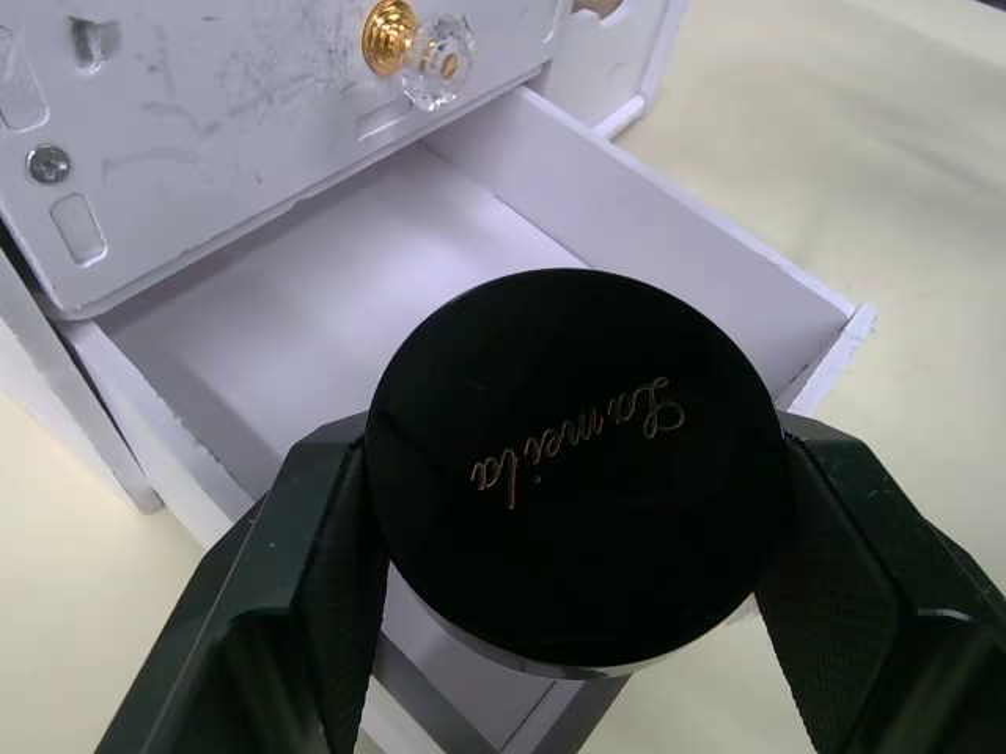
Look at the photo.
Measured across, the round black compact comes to 2.0 inches.
